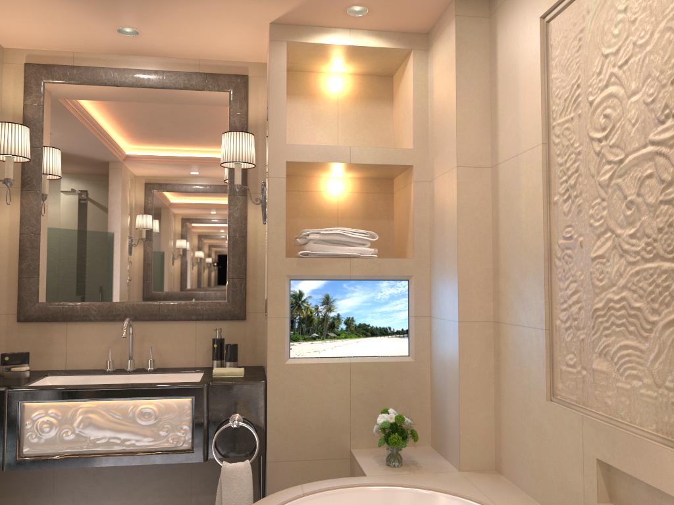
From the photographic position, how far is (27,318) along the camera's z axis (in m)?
2.91

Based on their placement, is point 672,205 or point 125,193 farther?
point 125,193

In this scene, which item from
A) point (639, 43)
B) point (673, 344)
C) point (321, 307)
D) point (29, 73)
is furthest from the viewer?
point (29, 73)

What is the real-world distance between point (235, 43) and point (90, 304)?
1.51 m

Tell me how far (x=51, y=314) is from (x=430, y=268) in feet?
6.20

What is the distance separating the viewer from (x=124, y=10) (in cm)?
257

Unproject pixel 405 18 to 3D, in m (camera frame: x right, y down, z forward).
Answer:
(0.31, -1.07, 2.65)

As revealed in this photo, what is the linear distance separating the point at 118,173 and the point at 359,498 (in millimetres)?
1984

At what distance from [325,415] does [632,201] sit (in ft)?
5.33

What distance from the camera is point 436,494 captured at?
7.04ft

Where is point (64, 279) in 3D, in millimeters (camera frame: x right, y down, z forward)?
(-1378, 135, 2956)

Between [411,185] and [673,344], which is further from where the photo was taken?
[411,185]

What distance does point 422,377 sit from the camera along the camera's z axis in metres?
2.73

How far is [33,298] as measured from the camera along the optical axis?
291 cm

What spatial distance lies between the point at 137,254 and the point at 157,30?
3.64ft

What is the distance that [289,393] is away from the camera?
263 centimetres

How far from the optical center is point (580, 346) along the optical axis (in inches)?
71.5

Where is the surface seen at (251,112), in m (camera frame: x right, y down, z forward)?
(-0.47, -0.76, 3.16)

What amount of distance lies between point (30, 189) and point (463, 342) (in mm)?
2234

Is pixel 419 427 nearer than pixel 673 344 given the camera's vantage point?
No

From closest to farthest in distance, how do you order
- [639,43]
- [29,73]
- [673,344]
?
[673,344] < [639,43] < [29,73]

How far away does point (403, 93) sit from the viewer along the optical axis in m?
2.96

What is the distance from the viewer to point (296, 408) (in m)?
2.63
